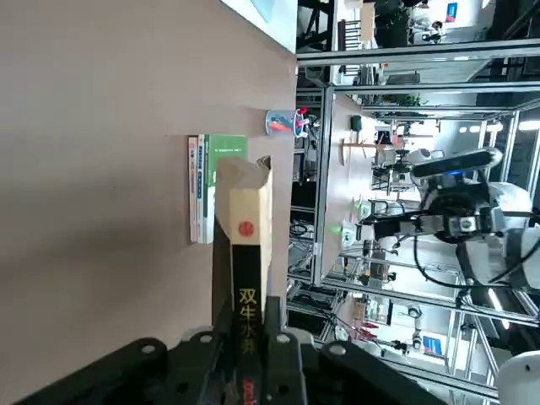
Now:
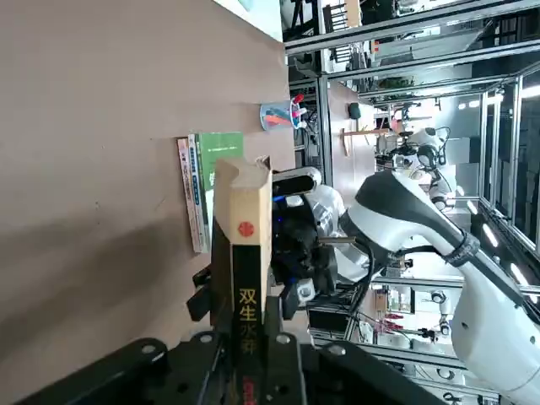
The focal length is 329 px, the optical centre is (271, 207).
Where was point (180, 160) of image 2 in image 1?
[188, 156]
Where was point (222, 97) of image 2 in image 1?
[233, 101]
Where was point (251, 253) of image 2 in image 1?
moved
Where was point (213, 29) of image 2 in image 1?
[232, 38]
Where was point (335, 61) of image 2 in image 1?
[343, 73]
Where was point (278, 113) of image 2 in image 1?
[283, 121]
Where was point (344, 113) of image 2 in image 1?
[346, 124]
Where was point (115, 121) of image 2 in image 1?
[136, 117]
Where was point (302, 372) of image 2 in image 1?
on the gripper
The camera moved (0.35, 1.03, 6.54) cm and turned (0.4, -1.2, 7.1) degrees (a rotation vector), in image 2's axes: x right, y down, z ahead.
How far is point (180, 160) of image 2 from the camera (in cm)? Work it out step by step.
Match in image 1: (188, 156)
Lens distortion: small
With the camera's turn undone = (188, 156) rotated by (-0.4, 1.2, -7.1) degrees = (190, 169)
Parallax in x = 190 - 180 = 10 px
Pixels from centre = 190 - 271 = -81 px
Depth = (focal length * move right - pixels from centre * move ahead) / parallax = (329 * 0.35 - (-81) * 6.54) / 10 = (115.15 - (-529.74)) / 10 = 644.89 / 10 = 64.5 cm
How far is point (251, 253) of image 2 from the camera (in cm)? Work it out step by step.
Match in image 1: it moved, so can't triangulate
Estimated depth: about 11.3 cm
